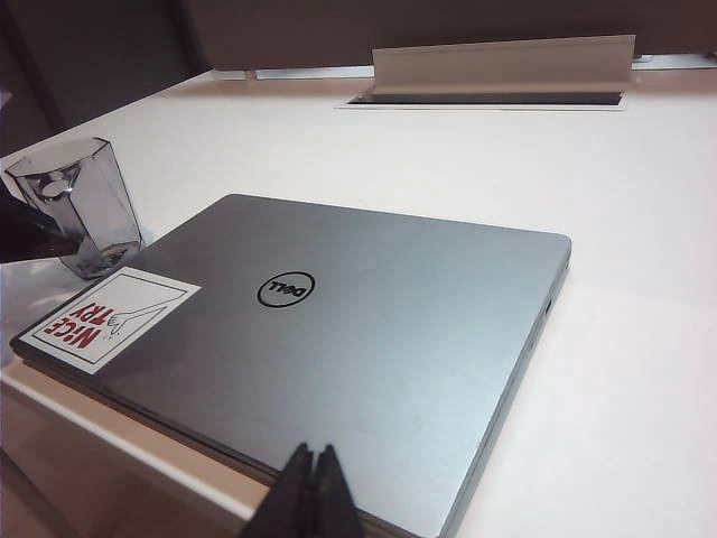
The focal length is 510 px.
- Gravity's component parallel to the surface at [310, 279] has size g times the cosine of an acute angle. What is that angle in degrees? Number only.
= 90
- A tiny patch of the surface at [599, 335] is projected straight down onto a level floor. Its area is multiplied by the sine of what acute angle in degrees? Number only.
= 90
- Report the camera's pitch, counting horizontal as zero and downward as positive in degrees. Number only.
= 33
